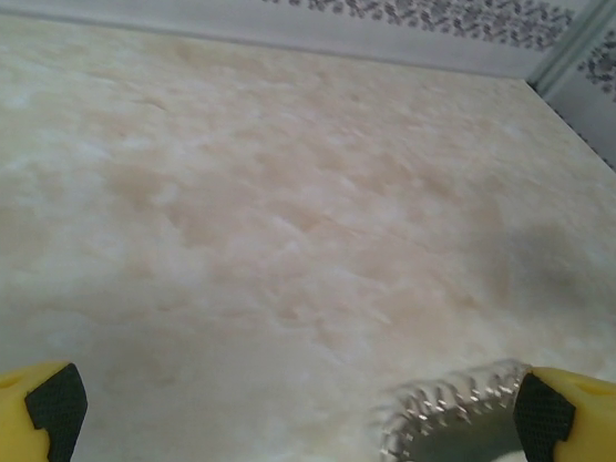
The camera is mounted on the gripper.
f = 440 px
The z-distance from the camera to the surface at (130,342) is 9 in.
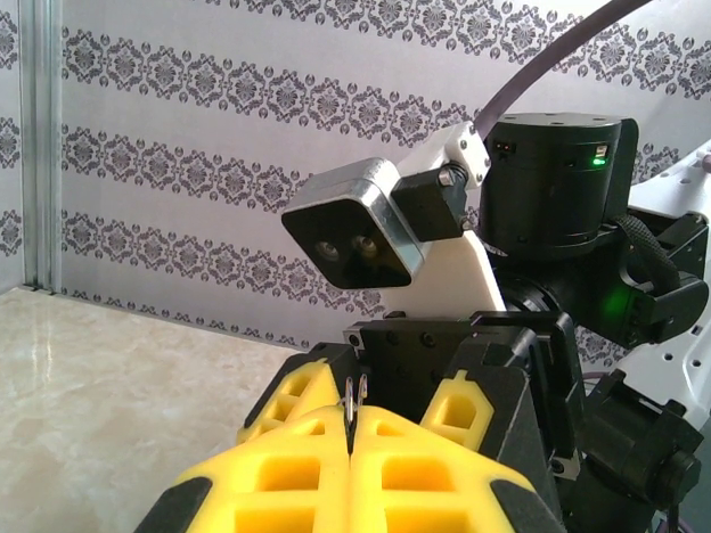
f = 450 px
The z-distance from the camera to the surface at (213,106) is 25 in.
